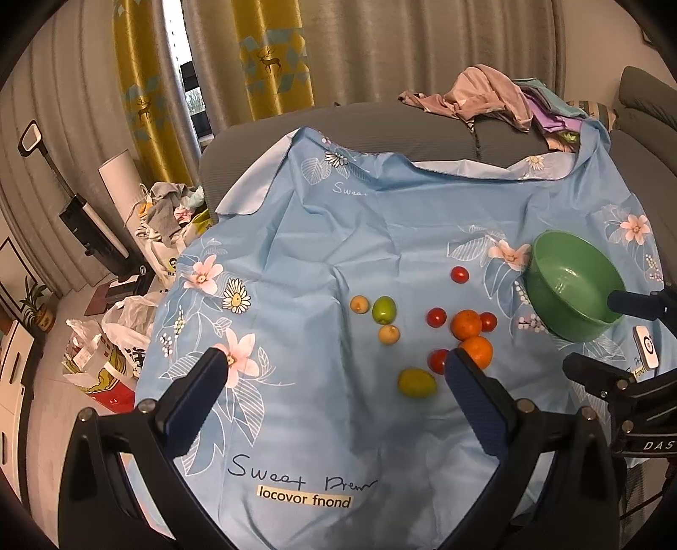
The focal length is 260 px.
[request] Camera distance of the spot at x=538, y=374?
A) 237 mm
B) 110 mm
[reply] A)
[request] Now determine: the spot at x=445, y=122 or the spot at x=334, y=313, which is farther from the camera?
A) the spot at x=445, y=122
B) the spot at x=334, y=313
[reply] A)
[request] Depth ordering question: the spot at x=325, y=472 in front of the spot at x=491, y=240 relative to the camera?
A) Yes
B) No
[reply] A)
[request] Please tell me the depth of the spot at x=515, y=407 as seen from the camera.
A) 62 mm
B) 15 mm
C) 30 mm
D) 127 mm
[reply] A)
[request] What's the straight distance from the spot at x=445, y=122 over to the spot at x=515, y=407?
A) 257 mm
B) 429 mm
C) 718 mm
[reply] C)
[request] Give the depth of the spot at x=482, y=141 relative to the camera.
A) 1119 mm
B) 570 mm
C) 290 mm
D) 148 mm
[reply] B)
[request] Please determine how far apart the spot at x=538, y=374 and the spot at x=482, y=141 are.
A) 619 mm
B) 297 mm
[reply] A)
